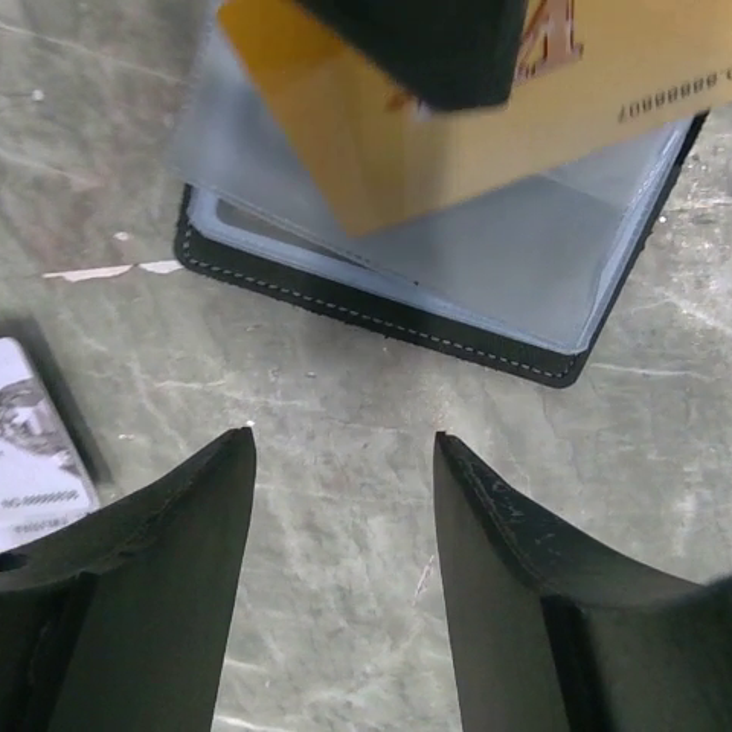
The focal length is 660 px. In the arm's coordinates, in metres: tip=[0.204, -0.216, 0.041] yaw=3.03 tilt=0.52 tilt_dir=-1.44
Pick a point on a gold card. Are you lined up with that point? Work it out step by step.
Gold card: pixel (629, 64)
Where the gripper would land: (361, 395)
Offset right in the picture ~ 0.051 m
Offset up in the picture ~ 0.079 m
Picture right, in the arm's axes = (cos(yaw), sin(yaw)) = (cos(3.03), sin(3.03)) = (-0.994, 0.111)
Picture up, in the arm's axes = (-sin(yaw), cos(yaw)) = (-0.111, -0.994)
Move = offset right * picture right + offset up * picture up = 0.051 * (-0.994, 0.111) + 0.079 * (-0.111, -0.994) = (-0.059, -0.073) m
Goal = tip + move = (0.204, -0.216) + (-0.059, -0.073) = (0.145, -0.289) m
Distance to move = sqrt((-0.059)**2 + (-0.073)**2) = 0.094 m
Lined up (within 0.02 m)? 0.094 >= 0.02, so no
